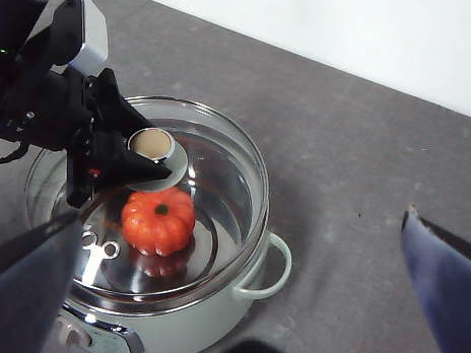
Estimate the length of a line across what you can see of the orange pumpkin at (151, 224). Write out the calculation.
Actual size ~ 7.9 cm
Edges: (121, 228), (194, 219)
Apparent size = sqrt((194 - 121)**2 + (228 - 219)**2) = 74 px
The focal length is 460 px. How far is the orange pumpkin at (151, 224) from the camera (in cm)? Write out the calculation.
Distance from the camera = focal length * actual size / apparent size = 460 * 7.9 / 74 = 49.1 cm
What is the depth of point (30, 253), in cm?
9.9
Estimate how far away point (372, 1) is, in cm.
74.8
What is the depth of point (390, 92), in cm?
81.2
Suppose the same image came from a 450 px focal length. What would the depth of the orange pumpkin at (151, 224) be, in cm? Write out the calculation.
Distance from the camera = focal length * actual size / apparent size = 450 * 7.9 / 74 = 48.0 cm
